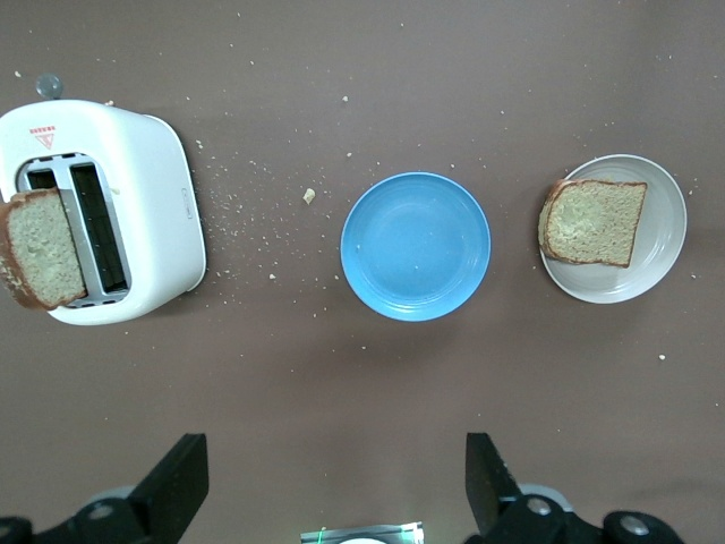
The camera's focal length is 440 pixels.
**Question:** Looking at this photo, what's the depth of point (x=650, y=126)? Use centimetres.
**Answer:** 57.1 centimetres

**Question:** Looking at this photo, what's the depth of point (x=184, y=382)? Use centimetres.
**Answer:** 63.9 centimetres

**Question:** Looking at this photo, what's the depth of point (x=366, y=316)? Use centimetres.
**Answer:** 62.2 centimetres

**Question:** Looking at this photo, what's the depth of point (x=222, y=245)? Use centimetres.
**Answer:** 59.6 centimetres

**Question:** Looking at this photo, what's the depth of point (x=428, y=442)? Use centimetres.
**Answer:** 66.5 centimetres

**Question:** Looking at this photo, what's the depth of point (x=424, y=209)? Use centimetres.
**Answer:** 58.3 centimetres

